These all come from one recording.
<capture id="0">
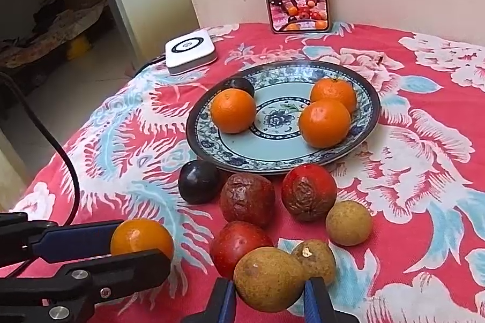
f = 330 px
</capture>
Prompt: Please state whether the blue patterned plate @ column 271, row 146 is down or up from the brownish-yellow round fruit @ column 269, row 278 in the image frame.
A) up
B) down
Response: A

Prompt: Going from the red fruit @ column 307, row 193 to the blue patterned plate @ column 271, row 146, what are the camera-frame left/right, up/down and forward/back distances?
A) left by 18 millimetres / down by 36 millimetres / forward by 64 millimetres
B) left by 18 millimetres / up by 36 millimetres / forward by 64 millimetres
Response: B

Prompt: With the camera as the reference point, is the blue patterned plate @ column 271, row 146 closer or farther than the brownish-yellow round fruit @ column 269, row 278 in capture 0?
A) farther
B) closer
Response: A

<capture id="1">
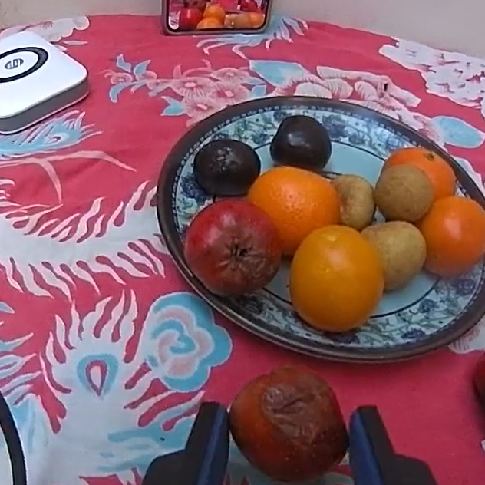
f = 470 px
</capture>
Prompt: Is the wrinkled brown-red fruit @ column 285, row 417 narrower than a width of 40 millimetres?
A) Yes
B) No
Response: A

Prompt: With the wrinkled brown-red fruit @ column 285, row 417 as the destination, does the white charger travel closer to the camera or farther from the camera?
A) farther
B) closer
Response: B

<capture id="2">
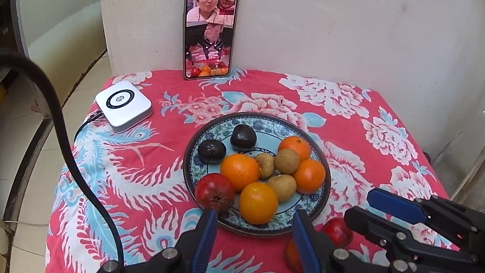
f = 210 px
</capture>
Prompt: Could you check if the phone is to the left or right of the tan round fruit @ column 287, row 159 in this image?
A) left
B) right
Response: A

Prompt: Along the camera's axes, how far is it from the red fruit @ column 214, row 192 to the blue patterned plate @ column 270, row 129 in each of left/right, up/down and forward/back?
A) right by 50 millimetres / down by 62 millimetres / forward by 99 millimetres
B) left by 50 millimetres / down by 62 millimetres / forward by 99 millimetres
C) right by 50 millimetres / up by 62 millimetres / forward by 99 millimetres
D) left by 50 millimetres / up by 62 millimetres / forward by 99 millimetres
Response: C

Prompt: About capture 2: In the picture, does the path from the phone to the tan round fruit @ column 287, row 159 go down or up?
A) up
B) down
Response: B

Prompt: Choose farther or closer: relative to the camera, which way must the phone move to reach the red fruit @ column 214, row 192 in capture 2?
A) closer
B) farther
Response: A

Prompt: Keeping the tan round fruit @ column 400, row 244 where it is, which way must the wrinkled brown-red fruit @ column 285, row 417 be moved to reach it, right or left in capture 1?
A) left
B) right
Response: B

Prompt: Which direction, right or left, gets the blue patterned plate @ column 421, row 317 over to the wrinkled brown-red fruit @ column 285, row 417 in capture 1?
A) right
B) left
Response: B

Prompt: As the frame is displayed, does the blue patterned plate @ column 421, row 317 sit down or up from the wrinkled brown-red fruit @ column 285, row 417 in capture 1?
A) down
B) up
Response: B

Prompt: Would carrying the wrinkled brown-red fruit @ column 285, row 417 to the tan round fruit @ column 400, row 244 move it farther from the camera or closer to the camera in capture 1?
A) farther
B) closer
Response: A

